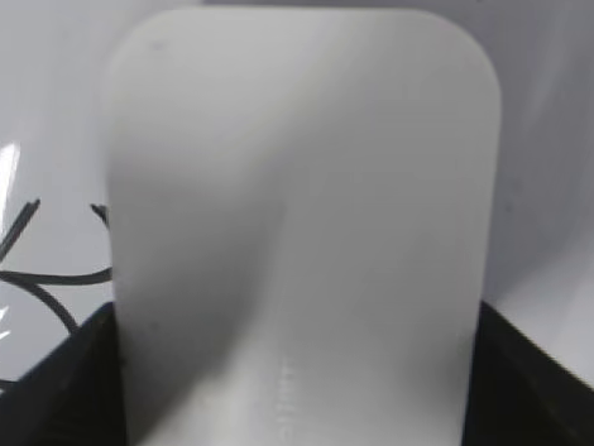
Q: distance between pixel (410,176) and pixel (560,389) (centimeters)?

Around 3.7 cm.

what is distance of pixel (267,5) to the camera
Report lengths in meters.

That's 0.132 m.

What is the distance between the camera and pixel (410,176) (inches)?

I'd estimate 3.9 in.

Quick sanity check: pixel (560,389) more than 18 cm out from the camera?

nope

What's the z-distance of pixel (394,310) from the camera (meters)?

Somewhere near 0.105 m.

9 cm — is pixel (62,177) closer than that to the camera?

nope

